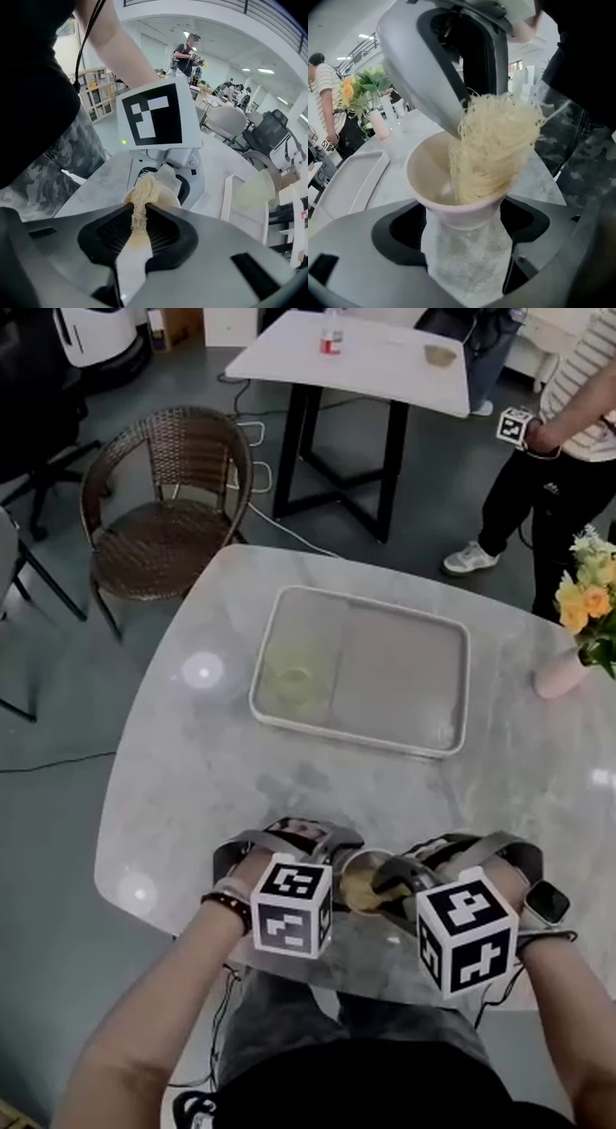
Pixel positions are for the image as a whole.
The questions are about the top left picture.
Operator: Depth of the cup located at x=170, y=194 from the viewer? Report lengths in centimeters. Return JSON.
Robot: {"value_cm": 12}
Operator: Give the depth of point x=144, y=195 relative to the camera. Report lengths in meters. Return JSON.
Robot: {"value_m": 0.11}
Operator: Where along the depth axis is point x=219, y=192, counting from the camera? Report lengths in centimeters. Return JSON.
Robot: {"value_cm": 23}
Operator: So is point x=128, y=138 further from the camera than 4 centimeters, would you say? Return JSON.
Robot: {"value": true}
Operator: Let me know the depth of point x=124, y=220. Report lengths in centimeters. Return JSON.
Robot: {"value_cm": 8}
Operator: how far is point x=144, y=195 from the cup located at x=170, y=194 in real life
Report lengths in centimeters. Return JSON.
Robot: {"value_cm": 4}
